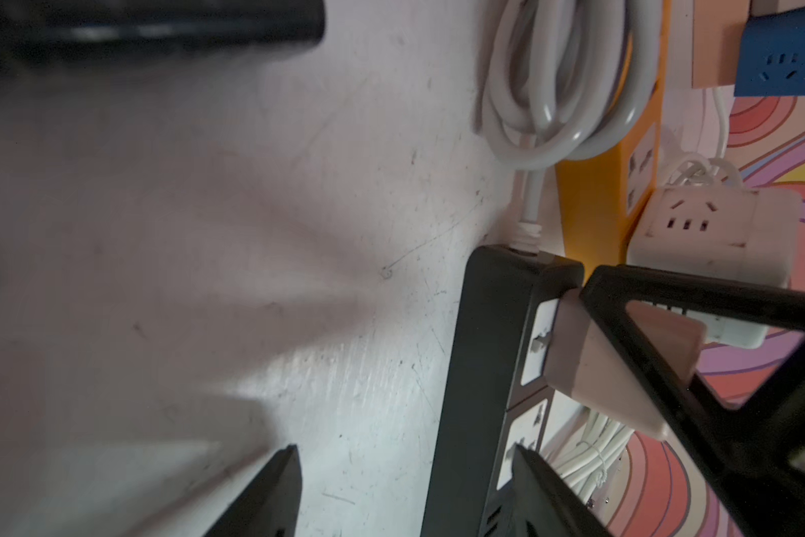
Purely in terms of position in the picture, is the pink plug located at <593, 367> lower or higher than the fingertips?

Higher

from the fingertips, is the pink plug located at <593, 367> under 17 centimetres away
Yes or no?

Yes

